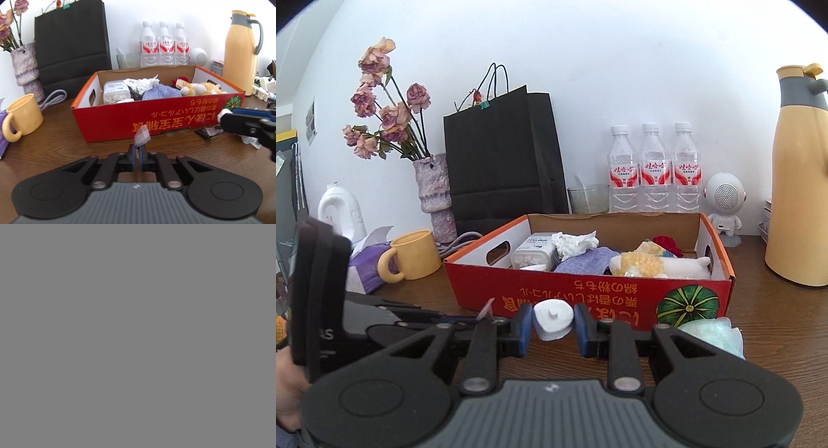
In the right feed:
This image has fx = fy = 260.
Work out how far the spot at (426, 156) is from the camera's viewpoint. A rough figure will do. About 580 mm
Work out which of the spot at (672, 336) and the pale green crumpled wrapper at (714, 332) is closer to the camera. The spot at (672, 336)
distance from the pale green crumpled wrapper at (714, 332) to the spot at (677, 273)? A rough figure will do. About 125 mm
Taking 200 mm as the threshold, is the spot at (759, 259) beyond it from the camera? Yes
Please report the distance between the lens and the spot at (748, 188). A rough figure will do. About 407 mm
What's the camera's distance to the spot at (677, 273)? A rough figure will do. About 265 mm
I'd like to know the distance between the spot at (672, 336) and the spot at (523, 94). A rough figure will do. About 475 mm
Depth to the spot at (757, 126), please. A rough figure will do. About 350 mm
